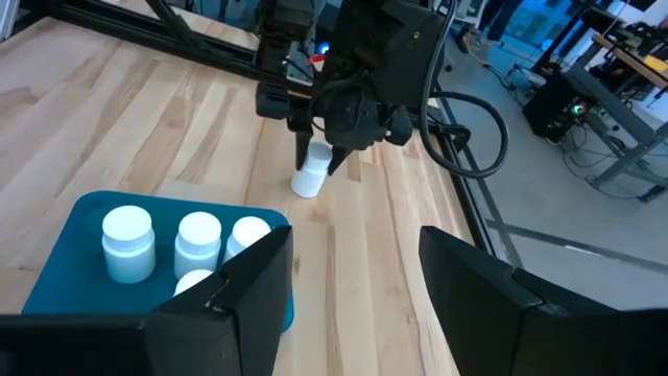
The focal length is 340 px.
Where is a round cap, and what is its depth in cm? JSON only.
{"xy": [200, 228], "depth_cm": 30.2}
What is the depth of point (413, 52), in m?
0.273
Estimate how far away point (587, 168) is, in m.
3.009
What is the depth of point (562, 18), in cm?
401.7
